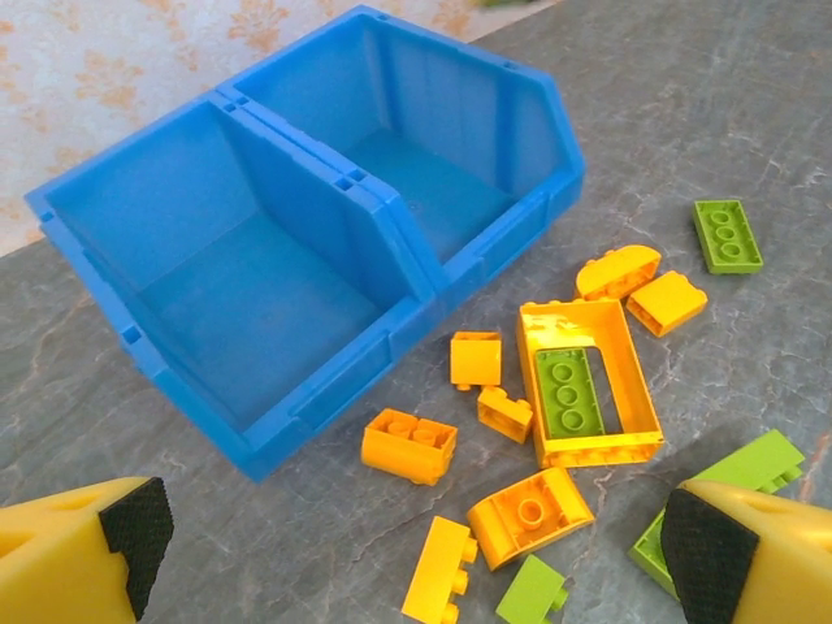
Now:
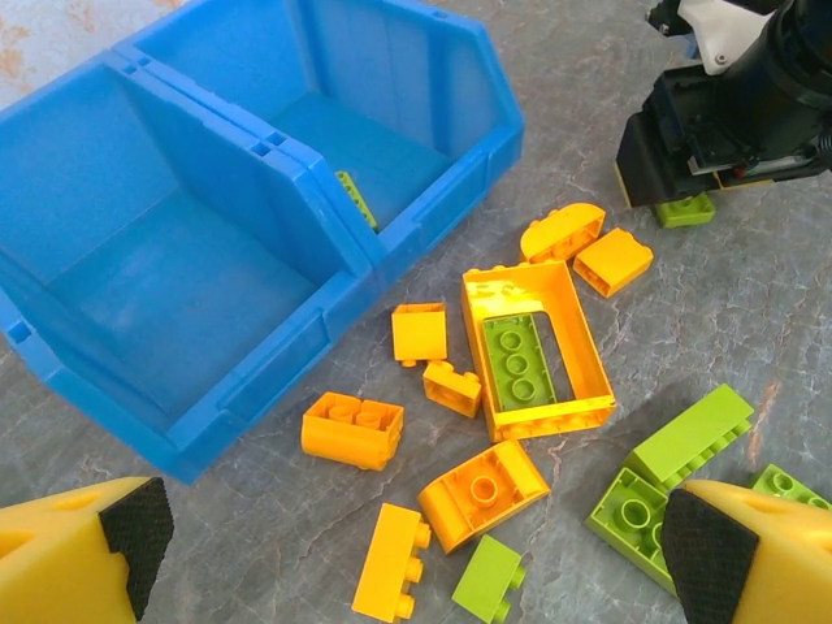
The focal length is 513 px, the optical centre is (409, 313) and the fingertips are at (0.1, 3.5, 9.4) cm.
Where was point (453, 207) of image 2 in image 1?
[513, 243]
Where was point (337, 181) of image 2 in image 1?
[409, 215]
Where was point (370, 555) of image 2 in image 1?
[420, 564]
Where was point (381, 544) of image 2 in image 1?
[431, 554]
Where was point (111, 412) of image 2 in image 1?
[201, 411]
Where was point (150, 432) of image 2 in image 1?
[231, 431]
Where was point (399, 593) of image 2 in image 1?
[446, 602]
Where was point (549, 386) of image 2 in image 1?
[598, 419]
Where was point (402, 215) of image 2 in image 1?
[465, 248]
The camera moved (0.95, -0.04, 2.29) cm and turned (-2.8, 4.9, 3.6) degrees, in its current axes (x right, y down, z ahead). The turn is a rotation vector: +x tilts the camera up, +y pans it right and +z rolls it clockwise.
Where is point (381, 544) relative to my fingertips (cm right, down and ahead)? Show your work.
In image 1: (431, 554)
Lens distortion: small
With the camera's turn undone = (431, 554) rotated by (2.8, -4.9, -3.6) degrees = (401, 523)
Disparity in y = 523 − 544 = -21 px
Pixels from centre = 523 − 313 = 210 px
Depth = (focal length × move down − pixels from centre × move ahead) ÷ disparity = (513 × (-0.04) − 210 × 2.29) ÷ (-21) = (-20.52 − 480.9) ÷ (-21) = -501.42 ÷ (-21) = 23.9 cm
Right of the camera = (x − centre x) × depth ÷ focal length = (381 − 409) × 23.9 ÷ 513 = -1.3 cm
Down from the camera = (y − centre y) × depth ÷ focal length = (544 − 313) × 23.9 ÷ 513 = 10.8 cm
From the fingertips = (right, down, depth) − fingertips = (-1.3, 10.8, 23.9) − (0.1, 3.5, 9.4) = (-1.4, 7.3, 14.5) cm
Would closing now pinch that exact spot? no
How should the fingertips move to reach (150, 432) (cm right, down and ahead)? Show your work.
In image 1: (231, 431)
Lens distortion: small
With the camera's turn undone = (231, 431) rotated by (2.8, -4.9, -3.6) degrees = (190, 421)
Disparity in x = 190 − 150 = 40 px
Pixels from centre = 190 − 409 = -219 px
Depth = (focal length × move right − pixels from centre × move ahead) ÷ disparity = (513 × 0.95 − (-219) × 2.29) ÷ 40 = (487.35 − (-501.51)) ÷ 40 = 988.86 ÷ 40 = 24.7 cm
Right of the camera = (x − centre x) × depth ÷ focal length = (150 − 409) × 24.7 ÷ 513 = -12.5 cm
Down from the camera = (y − centre y) × depth ÷ focal length = (432 − 313) × 24.7 ÷ 513 = 5.7 cm
From the fingertips = (right, down, depth) − fingertips = (-12.5, 5.7, 24.7) − (0.1, 3.5, 9.4) = (-12.6, 2.2, 15.3) cm
Would closing now pinch that exact spot? no
